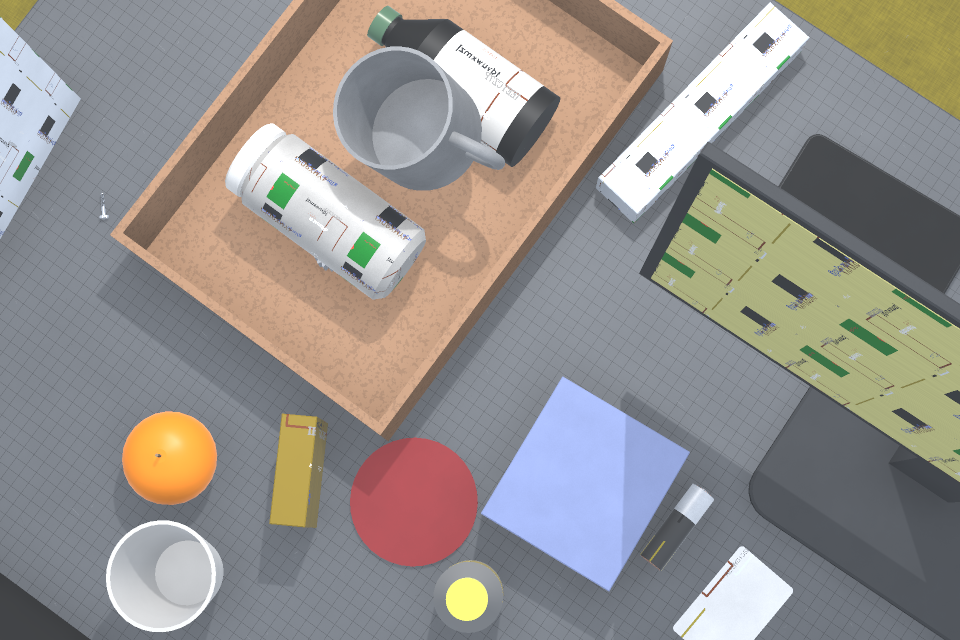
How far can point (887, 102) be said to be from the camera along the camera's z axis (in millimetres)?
1208

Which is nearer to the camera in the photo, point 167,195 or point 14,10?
point 167,195

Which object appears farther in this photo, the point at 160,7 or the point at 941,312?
the point at 160,7

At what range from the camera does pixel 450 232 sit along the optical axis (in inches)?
47.10

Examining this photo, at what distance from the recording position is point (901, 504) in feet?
3.776

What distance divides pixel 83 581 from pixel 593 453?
418mm

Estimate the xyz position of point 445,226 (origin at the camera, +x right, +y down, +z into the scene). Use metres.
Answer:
(-0.028, -0.076, 1.197)

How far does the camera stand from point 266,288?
1.192 metres

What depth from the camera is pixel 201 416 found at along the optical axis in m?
1.181

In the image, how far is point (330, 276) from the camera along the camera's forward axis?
119.3 centimetres

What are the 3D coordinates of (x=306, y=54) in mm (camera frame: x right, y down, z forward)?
(-144, -221, 1220)

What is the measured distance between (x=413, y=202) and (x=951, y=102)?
1.197 metres

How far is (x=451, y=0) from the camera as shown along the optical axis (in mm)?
1225

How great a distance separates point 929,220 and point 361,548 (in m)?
0.527

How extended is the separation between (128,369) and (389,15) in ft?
1.163

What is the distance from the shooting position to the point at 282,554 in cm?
116.4

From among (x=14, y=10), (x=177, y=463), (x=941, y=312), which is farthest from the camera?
(x=14, y=10)
